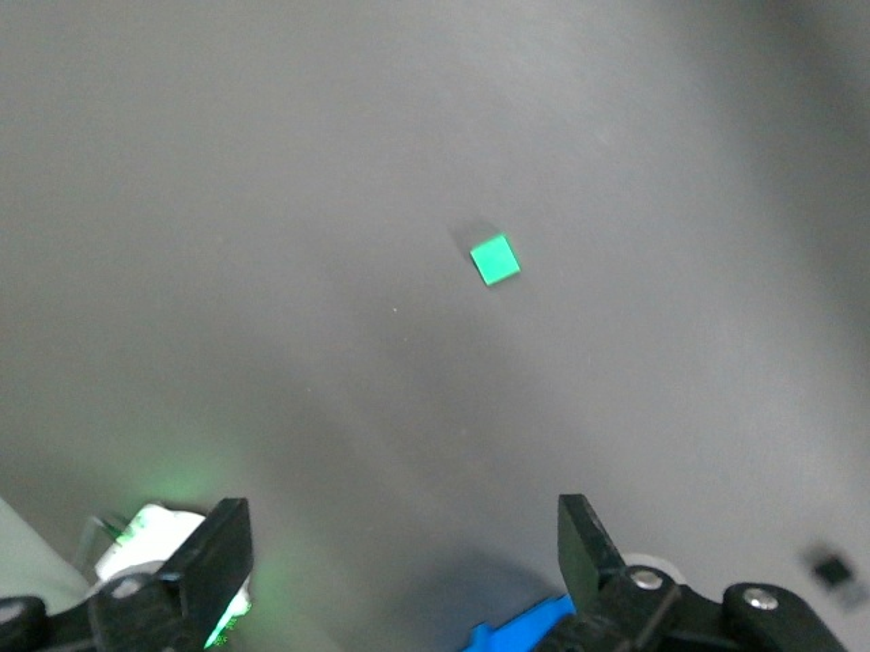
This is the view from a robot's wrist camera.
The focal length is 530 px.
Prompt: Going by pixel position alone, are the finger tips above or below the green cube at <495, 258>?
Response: below

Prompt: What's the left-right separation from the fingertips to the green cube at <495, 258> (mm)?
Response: right: 66 millimeters

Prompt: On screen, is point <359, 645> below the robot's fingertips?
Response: yes

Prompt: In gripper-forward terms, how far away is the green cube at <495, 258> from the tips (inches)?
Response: 14.7 inches

